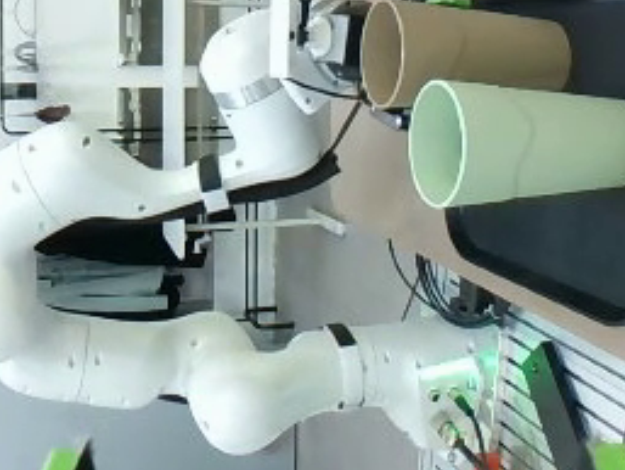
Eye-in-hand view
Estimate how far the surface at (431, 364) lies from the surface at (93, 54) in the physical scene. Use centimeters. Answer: 348.0 centimeters
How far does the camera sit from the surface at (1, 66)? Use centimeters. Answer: 410.1 centimeters
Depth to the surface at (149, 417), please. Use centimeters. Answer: 428.2 centimeters
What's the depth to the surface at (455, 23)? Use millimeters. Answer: 652 millimeters
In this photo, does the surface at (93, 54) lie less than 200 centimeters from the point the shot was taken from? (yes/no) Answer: no
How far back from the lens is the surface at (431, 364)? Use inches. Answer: 44.5 inches
